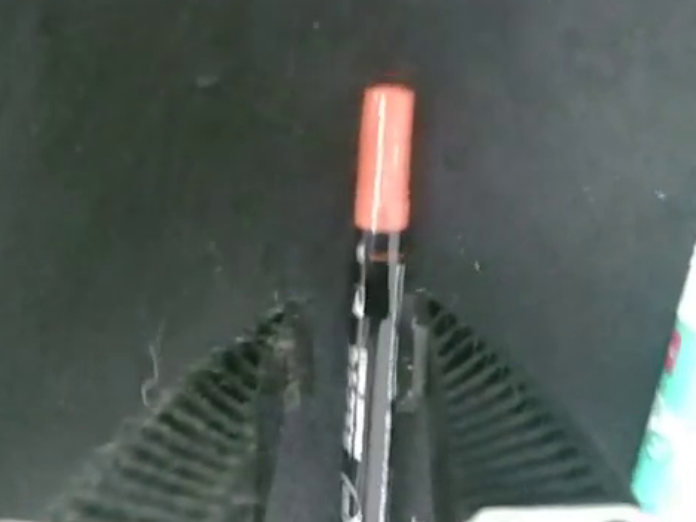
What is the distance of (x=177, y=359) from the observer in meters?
0.15

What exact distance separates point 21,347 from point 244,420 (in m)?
0.07

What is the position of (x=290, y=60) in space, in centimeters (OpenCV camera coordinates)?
(-1.1, -3.8, 12.8)

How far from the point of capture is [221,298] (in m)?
0.14

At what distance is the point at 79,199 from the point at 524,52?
0.09 m

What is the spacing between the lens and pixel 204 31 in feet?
0.41

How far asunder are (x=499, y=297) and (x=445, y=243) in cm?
1.7

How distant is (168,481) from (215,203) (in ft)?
0.19

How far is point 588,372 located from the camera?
0.15 metres

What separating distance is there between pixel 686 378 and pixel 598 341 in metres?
0.02

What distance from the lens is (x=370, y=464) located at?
0.14m

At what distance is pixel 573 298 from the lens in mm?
142

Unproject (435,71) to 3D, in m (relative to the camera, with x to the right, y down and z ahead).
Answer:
(0.017, -0.037, 0.128)

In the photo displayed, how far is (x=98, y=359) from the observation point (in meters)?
0.15

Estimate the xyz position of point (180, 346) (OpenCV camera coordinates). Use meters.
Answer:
(-0.036, 0.018, 0.146)

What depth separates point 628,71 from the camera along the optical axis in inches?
5.03

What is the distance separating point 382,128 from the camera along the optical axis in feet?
0.41

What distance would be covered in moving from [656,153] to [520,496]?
0.256ft
